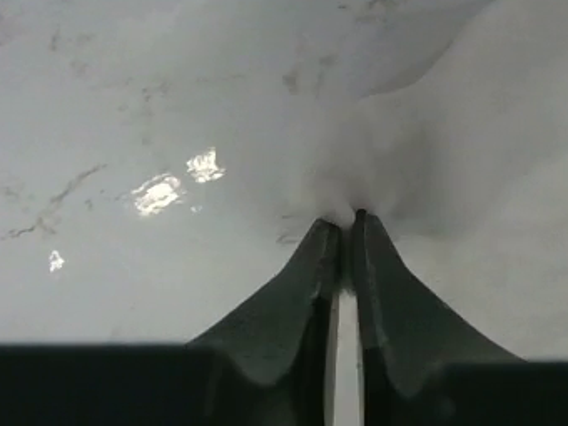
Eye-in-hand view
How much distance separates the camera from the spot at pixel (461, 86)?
About 131 mm from the camera.

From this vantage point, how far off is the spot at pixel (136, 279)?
161 mm.

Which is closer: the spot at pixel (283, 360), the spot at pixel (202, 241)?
That would be the spot at pixel (283, 360).

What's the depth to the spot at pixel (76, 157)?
Depth: 143 mm.

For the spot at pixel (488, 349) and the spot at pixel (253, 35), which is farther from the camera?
The spot at pixel (253, 35) is more distant.

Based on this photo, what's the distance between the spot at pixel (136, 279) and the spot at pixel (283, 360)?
Around 93 mm.

